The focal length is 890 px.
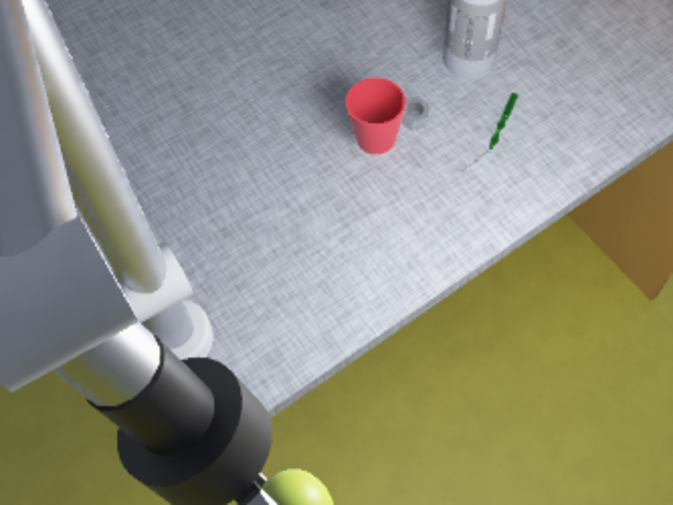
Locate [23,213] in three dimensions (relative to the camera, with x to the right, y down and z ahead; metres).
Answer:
(-0.151, -0.020, 0.443)

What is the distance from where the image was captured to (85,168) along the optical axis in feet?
2.356

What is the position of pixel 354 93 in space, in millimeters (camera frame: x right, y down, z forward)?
(24, -205, 1142)

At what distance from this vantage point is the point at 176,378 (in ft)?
1.683

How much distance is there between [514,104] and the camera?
3.949ft

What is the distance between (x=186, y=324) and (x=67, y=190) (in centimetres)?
55.3

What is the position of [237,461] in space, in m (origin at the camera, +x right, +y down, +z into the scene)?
(-0.059, 0.125, 0.547)

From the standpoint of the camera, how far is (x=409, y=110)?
1211 mm

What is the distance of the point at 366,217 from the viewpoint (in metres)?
1.139

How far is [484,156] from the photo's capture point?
1172mm

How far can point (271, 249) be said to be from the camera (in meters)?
1.123

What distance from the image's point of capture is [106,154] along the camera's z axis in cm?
72.6

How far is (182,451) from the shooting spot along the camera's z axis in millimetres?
540
